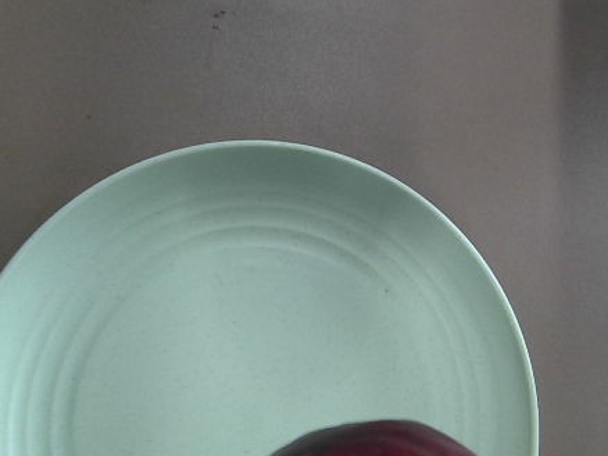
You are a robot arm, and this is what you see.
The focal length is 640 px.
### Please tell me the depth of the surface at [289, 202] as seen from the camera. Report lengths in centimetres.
Roughly 27.6 centimetres.

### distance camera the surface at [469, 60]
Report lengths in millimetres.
Roughly 311 millimetres.

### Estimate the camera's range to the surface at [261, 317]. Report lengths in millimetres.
Roughly 274 millimetres.

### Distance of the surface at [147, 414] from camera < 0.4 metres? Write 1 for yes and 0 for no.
1

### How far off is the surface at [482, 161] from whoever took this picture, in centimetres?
Roughly 30.4 centimetres.

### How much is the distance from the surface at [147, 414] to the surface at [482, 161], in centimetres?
Roughly 18.9 centimetres.

